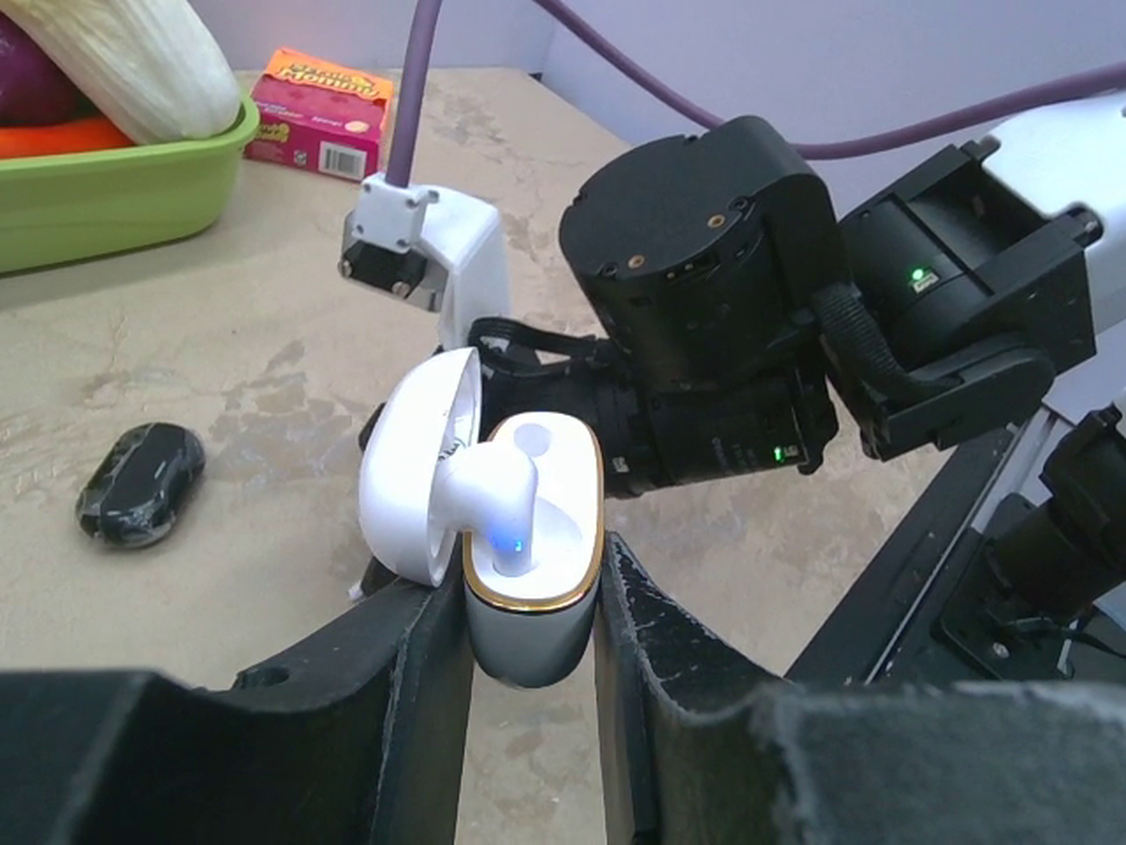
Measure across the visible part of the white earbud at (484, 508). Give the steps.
Physical span ≈ 1.5 cm
Edges: (432, 505), (533, 511)
Span in the image = sqrt((533 - 432)^2 + (511 - 505)^2) = 101 px
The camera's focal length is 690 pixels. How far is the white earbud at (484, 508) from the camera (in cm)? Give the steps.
Distance from the camera = focal length * physical span / span in the image = 690 * 1.5 / 101 = 10.2 cm
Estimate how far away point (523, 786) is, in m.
0.290
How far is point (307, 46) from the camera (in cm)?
68.7
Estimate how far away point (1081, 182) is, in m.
0.195
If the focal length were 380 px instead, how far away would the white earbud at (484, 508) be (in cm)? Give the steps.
Distance from the camera = focal length * physical span / span in the image = 380 * 1.5 / 101 = 5.6 cm
